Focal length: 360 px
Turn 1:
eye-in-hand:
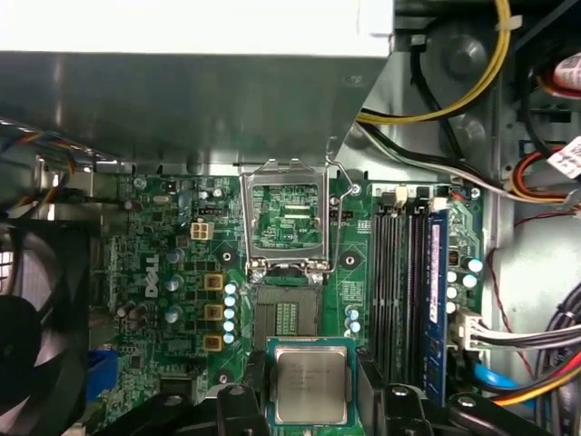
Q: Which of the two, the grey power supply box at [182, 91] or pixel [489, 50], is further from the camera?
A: Pixel [489, 50], by depth.
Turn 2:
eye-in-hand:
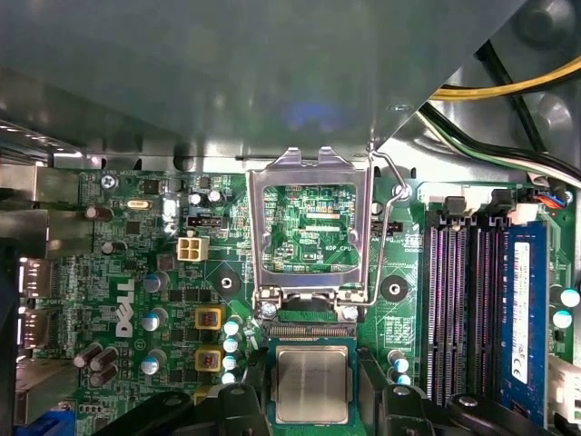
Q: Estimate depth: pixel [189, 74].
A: Around 0.079 m.
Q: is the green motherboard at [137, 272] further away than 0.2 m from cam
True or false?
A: False.
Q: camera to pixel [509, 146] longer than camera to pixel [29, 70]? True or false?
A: True.
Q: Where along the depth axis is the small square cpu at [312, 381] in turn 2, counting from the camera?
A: Looks like 0.150 m.
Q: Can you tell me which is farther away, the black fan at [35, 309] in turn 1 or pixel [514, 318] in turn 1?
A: It would be pixel [514, 318] in turn 1.
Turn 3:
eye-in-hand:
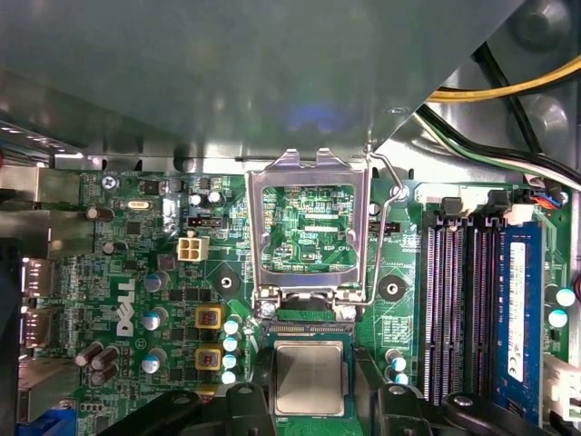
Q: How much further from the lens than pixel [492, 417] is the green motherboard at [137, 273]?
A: Just about 0.071 m.
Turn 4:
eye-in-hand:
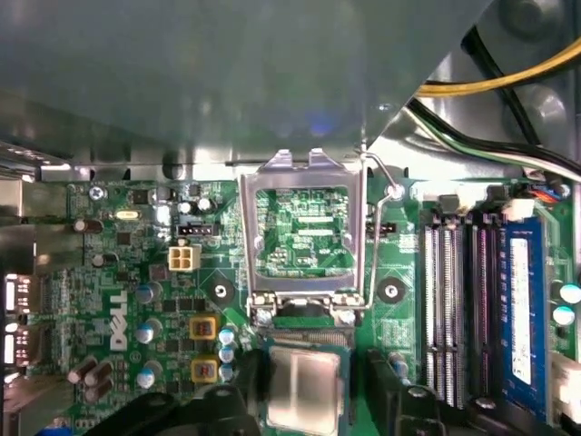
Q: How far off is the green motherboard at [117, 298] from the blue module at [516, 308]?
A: They're about 0.169 m apart.
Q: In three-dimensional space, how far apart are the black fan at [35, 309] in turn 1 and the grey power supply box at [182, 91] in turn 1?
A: They're about 0.115 m apart.
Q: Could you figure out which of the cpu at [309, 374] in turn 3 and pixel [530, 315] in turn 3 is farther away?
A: Looks like the cpu at [309, 374] in turn 3.
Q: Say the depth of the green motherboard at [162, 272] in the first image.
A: The depth is 0.222 m.
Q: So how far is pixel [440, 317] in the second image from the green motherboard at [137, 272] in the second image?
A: Best guess: 0.138 m.
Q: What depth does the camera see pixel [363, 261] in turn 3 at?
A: That's 0.156 m.
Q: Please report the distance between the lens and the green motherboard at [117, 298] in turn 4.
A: About 0.162 m.
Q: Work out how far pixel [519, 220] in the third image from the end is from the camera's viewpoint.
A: Depth: 0.142 m.
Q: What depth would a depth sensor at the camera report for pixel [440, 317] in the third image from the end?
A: Depth: 0.157 m.
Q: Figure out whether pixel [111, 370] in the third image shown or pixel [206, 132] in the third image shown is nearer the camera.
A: Pixel [206, 132] in the third image shown, I think.
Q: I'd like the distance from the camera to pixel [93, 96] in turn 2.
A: Pixel [93, 96] in turn 2 sits about 0.095 m away.
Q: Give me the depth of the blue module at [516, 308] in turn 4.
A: I'd estimate 0.138 m.
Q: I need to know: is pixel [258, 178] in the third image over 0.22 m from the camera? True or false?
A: False.
